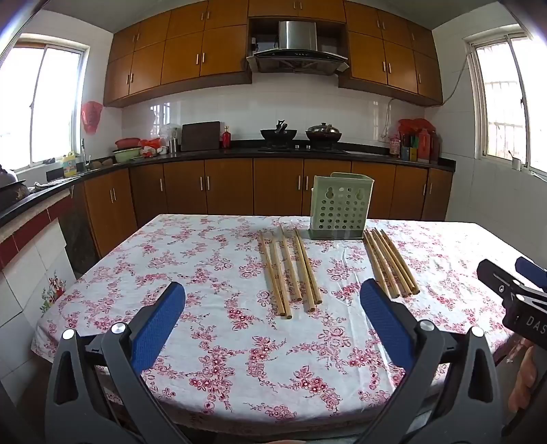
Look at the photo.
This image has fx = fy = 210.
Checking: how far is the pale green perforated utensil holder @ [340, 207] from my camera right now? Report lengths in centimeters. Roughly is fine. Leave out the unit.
43
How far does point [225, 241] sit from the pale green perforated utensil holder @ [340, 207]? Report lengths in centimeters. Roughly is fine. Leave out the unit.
26
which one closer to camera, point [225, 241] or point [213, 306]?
point [213, 306]
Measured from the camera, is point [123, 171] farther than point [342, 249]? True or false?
True.
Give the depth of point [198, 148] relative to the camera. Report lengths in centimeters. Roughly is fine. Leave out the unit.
192
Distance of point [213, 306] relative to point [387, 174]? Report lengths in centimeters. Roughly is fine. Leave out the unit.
168
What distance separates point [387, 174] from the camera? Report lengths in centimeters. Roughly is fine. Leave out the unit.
151
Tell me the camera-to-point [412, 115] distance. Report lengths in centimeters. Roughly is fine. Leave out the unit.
179
